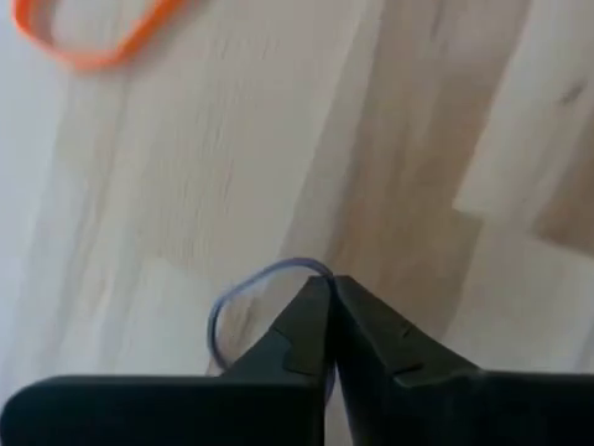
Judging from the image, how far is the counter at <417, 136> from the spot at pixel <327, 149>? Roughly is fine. About 3 centimeters.
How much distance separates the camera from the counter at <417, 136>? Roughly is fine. About 12 centimeters.
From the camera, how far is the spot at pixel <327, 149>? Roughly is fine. About 12 centimeters.
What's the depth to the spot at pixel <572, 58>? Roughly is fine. About 11 centimeters.
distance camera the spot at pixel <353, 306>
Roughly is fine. About 8 centimeters.
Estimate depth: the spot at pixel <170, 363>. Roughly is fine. About 14 centimeters.
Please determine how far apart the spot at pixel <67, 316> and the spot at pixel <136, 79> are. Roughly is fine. About 9 centimeters.
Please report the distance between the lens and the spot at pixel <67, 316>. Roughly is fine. About 15 centimeters.
